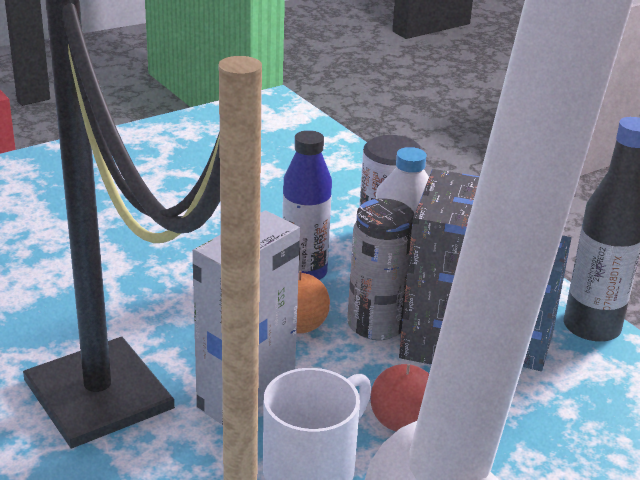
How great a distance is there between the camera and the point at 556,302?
1.042 meters

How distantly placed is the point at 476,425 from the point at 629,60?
2.247 m

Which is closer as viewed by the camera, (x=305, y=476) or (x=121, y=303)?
(x=305, y=476)

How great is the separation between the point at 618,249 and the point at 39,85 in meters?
2.368

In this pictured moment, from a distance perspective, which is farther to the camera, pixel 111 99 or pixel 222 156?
pixel 111 99

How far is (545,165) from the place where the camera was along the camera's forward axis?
0.619m

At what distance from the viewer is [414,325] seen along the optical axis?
41.25 inches

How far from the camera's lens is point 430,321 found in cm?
104.0

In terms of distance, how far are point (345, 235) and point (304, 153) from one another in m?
0.182

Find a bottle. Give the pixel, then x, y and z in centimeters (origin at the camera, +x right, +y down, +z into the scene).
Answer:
(608, 245), at (27.7, 0.5, 104.9)

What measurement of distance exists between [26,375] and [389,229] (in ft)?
1.190

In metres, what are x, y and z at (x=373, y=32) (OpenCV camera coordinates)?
(0.180, -0.699, 3.680)

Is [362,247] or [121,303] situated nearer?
[362,247]

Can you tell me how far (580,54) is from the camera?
1.929 feet

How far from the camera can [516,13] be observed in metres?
3.883

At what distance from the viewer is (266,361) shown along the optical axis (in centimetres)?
98.4

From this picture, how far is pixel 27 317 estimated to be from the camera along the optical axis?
1.106m

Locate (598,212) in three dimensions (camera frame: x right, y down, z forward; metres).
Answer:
(0.266, -0.026, 1.044)

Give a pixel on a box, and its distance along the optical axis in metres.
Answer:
[434,259], 1.003 metres
